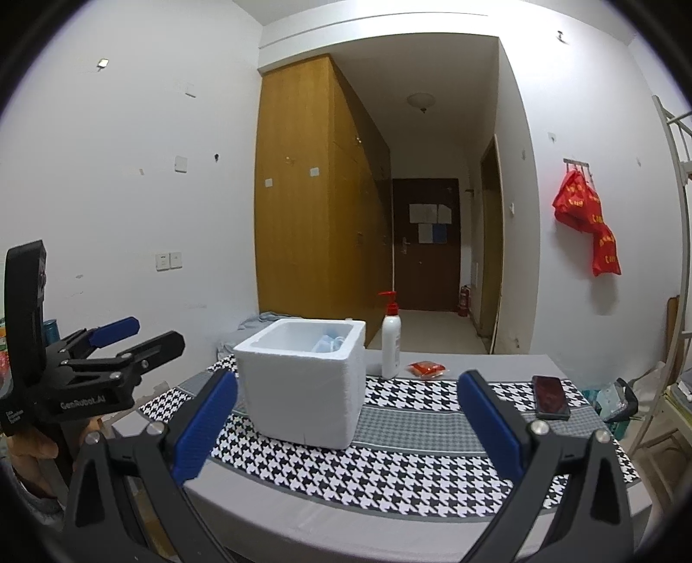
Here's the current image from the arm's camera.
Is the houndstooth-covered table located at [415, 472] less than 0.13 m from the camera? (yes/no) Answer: No
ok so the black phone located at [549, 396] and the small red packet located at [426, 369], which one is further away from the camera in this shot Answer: The small red packet
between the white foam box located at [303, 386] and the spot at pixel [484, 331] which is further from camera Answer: The spot at pixel [484, 331]
